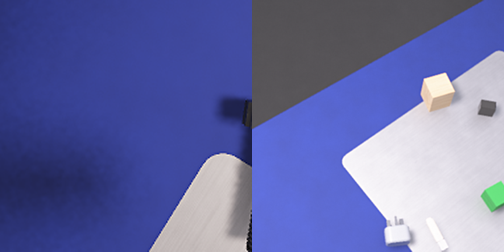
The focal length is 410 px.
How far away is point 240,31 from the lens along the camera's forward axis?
0.256 m

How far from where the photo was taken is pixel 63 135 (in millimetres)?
303

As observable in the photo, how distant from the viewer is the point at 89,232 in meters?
0.309

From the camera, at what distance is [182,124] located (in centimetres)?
27.6

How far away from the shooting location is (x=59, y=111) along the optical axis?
0.301 meters

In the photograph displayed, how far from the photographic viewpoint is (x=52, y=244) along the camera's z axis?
319 mm

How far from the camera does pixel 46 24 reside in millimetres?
295

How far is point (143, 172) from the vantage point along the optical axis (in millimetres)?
289
